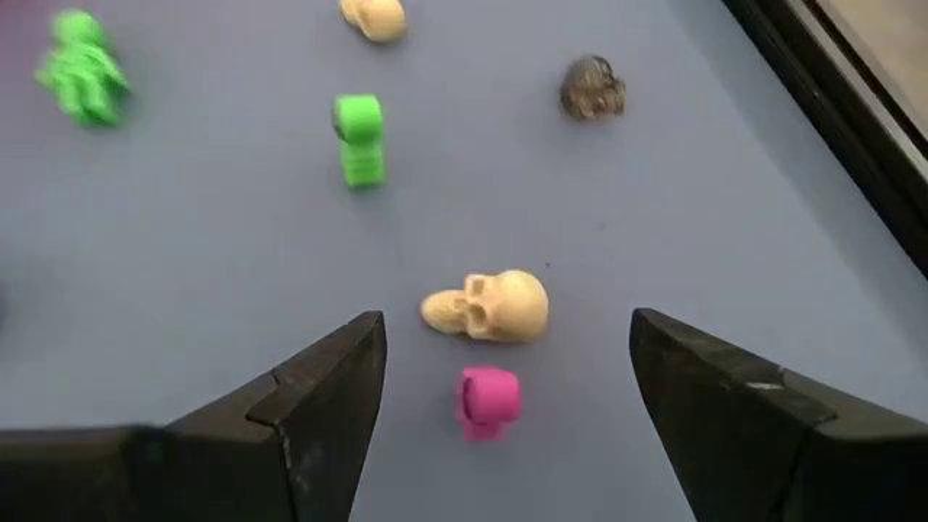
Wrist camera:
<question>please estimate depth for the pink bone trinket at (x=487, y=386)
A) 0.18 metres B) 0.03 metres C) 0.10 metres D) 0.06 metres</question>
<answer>C</answer>
